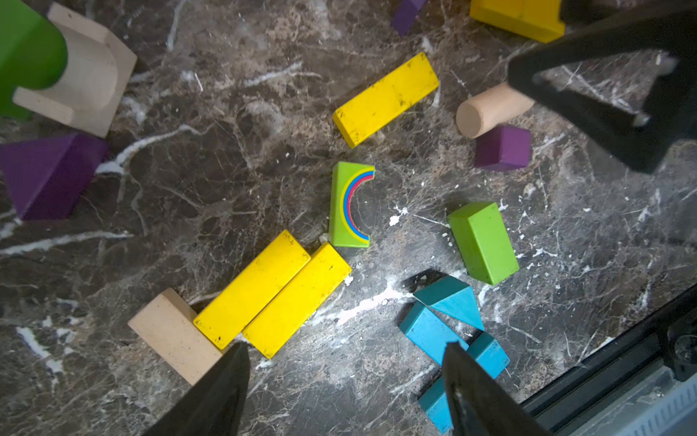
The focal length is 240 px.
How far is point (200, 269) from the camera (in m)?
0.187
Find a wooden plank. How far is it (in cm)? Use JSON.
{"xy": [163, 323], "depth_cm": 17.0}
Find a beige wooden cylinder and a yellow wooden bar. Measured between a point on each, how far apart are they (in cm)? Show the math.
Beige wooden cylinder: pixel (499, 103), depth ≈ 19.9 cm
Yellow wooden bar: pixel (325, 271), depth ≈ 19.1 cm
Gap in the image plane ≈ 19.0 cm
Depth gap = 19.9 - 19.1 = 0.8 cm
Total distance = sqrt(gap in the image plane^2 + depth gap^2) = sqrt(19.0^2 + 0.8^2) = 19.0 cm
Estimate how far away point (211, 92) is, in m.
0.185
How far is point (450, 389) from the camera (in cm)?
8.9
